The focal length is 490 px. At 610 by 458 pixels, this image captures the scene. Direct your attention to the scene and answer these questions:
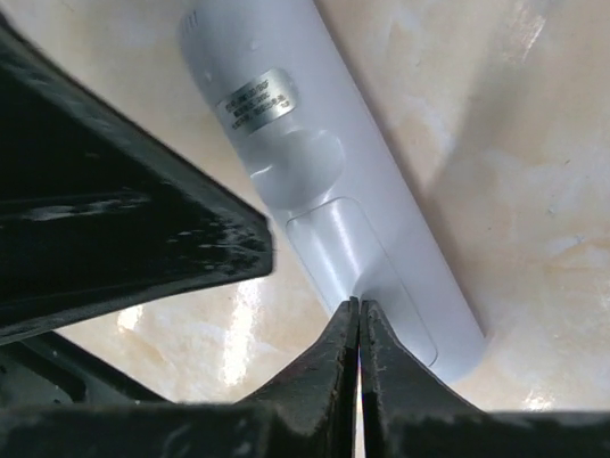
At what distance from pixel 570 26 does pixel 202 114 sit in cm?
12.0

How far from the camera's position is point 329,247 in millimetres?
148

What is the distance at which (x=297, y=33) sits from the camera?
0.135 metres

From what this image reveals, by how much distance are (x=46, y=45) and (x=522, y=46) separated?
17.3cm

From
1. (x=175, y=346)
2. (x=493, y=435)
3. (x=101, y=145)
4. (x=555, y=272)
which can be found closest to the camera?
(x=493, y=435)

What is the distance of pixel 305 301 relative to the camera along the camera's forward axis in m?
0.192

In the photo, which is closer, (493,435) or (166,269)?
(493,435)

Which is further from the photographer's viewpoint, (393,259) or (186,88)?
(186,88)

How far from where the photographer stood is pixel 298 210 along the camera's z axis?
150 mm

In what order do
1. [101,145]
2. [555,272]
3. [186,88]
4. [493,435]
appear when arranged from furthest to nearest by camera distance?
[186,88] > [555,272] > [101,145] > [493,435]

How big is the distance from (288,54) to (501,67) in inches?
2.25

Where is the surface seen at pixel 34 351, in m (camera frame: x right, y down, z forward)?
(-0.150, 0.069, 0.296)

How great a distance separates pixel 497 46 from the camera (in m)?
0.126

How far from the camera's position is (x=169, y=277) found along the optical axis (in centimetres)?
12.0

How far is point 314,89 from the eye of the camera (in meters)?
0.137

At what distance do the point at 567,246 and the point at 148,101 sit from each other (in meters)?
0.152

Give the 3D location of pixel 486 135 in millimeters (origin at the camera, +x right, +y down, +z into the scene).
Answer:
(52, -27, 136)

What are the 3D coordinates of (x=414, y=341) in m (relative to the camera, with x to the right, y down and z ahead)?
(0.034, 0.034, 0.147)

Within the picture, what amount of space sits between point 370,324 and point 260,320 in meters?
0.096

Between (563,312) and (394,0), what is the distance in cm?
10.6

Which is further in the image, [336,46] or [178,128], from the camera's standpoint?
[178,128]

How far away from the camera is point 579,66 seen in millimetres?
118

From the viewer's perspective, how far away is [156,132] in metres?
0.193
